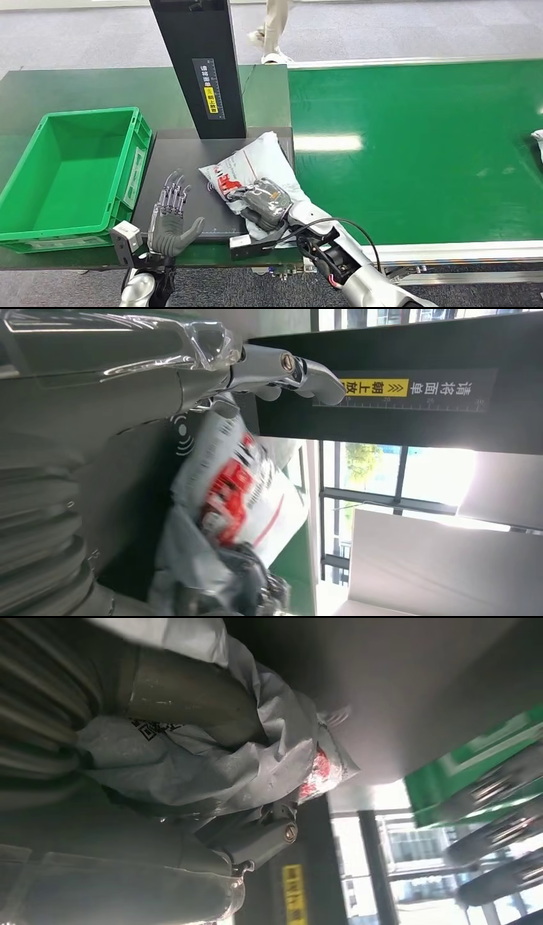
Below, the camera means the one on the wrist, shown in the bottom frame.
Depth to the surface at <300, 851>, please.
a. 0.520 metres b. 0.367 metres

b.

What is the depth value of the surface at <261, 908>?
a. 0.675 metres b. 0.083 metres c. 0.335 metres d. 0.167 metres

c.

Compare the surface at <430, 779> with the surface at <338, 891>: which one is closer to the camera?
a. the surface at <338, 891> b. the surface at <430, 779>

a.

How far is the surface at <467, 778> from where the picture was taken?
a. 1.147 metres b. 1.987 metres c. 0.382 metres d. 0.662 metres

c.

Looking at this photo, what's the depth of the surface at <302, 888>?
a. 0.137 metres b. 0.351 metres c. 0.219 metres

b.

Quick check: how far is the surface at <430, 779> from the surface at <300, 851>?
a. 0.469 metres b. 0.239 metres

b.

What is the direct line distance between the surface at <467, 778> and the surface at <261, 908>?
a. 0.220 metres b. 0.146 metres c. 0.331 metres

c.

